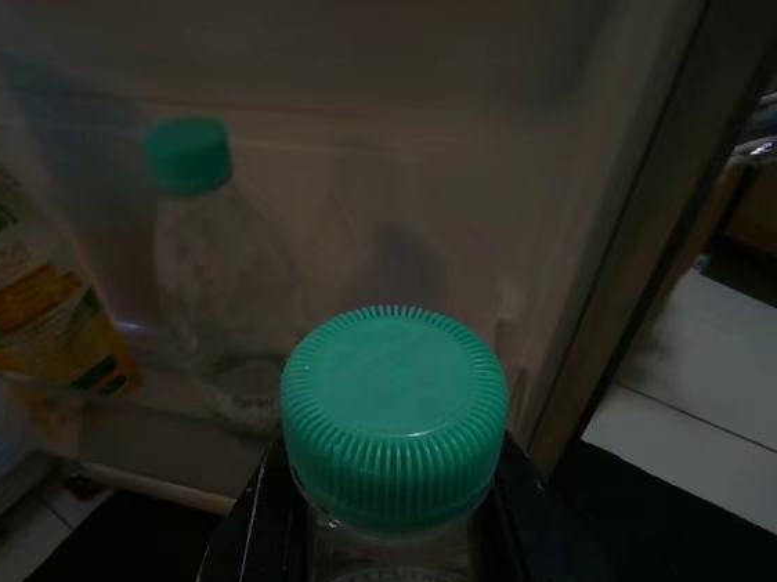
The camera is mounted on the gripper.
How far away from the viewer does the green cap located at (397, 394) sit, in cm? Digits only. 6.9
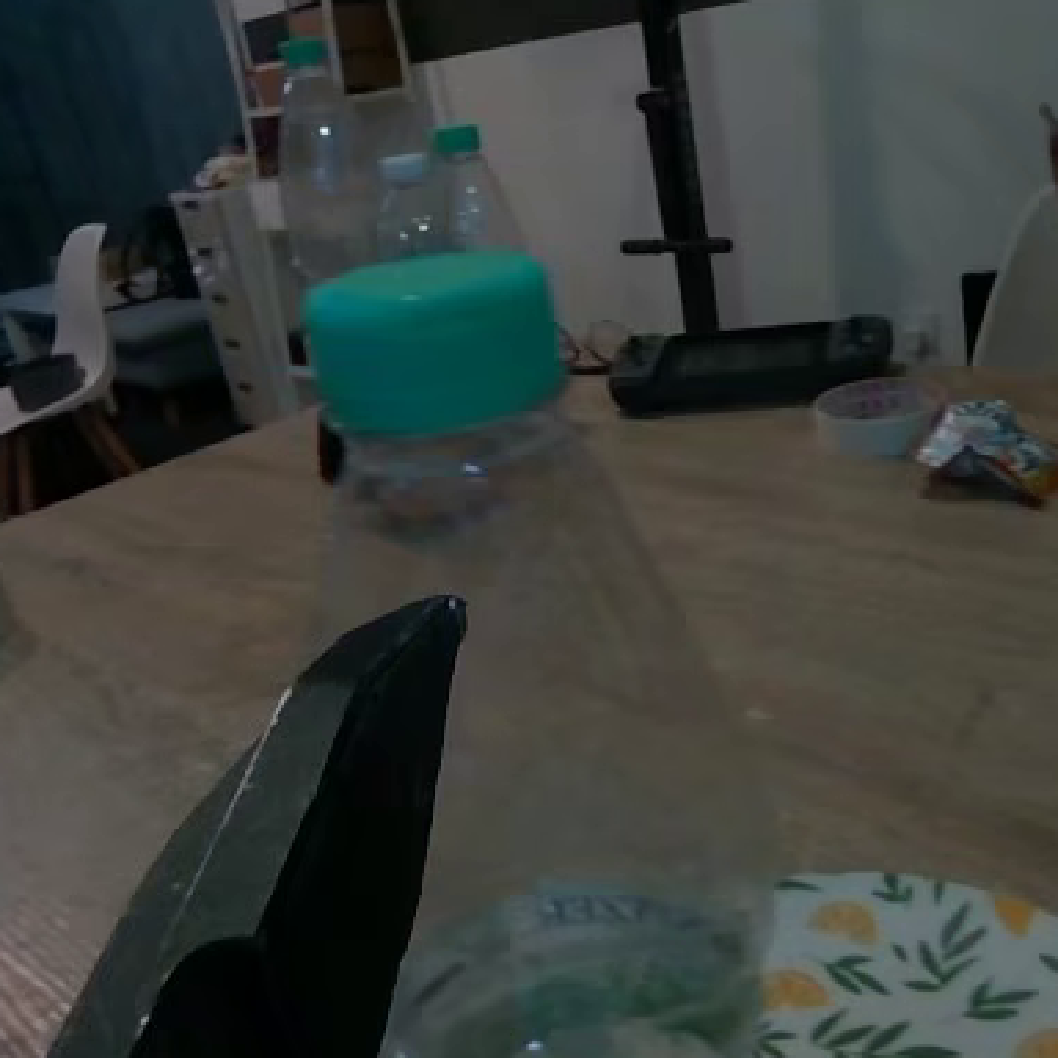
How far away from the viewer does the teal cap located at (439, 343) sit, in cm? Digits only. 12.2
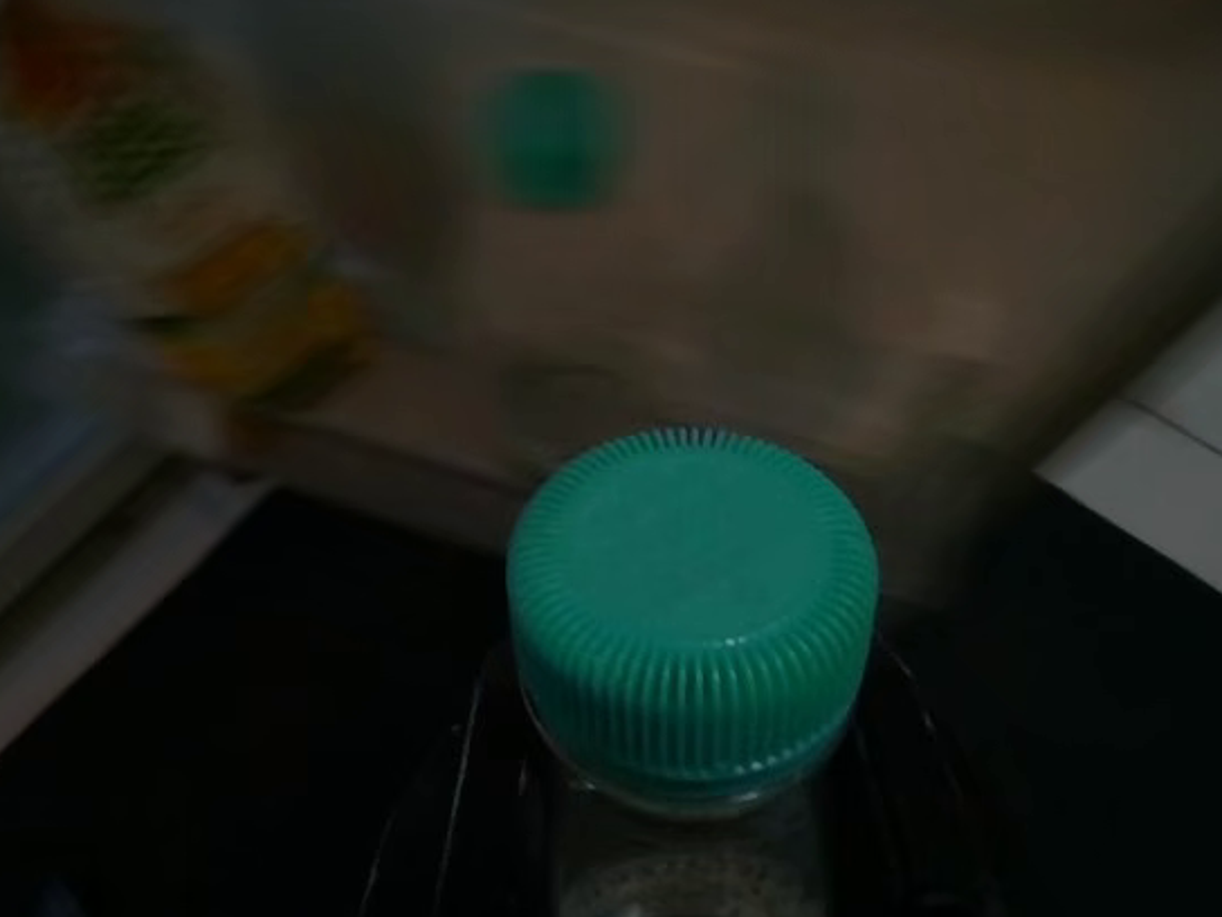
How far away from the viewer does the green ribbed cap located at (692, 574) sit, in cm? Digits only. 6.9
